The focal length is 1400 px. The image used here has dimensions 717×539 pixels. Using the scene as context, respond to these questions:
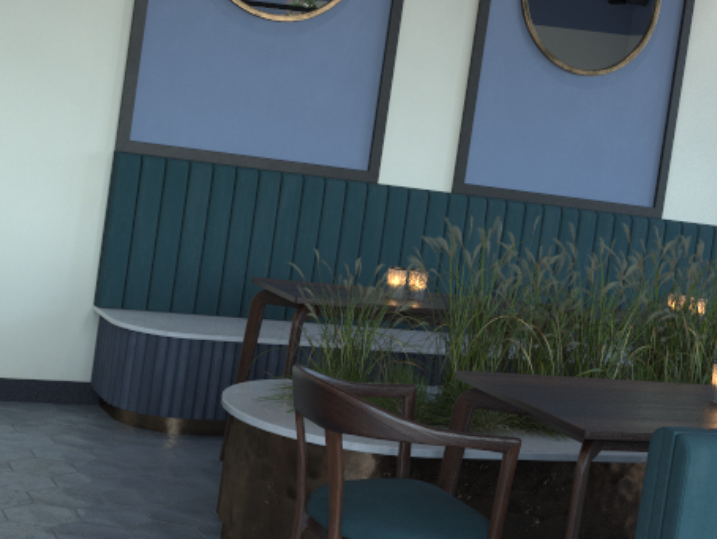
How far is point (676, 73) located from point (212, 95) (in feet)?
8.53

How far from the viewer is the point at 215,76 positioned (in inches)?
254

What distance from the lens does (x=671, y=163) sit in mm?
7549

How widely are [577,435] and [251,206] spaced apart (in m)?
3.31

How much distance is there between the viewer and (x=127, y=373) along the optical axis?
6.05 metres

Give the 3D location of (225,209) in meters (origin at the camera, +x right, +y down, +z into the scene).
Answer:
(-0.61, -0.28, 6.48)

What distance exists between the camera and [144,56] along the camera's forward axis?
6301 millimetres

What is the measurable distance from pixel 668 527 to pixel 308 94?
4396 mm

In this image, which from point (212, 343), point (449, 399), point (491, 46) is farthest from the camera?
point (491, 46)

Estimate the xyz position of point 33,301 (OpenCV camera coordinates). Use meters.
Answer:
(-1.43, 0.14, 6.28)

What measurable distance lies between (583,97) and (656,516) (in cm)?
494

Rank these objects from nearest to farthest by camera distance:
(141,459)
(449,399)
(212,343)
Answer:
(449,399) → (141,459) → (212,343)

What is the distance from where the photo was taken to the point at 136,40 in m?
6.25

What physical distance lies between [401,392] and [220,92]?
9.44 ft

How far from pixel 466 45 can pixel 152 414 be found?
2418 millimetres

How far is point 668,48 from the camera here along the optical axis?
7.43 m

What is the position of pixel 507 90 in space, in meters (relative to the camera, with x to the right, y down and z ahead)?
(0.76, -0.91, 7.07)

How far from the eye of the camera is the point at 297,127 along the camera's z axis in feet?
21.8

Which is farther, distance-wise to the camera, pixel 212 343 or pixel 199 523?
pixel 212 343

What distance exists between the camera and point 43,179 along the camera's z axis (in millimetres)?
6208

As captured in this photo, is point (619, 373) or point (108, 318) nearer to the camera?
point (619, 373)

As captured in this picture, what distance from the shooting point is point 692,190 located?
7.63m

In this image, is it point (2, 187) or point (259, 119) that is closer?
point (2, 187)
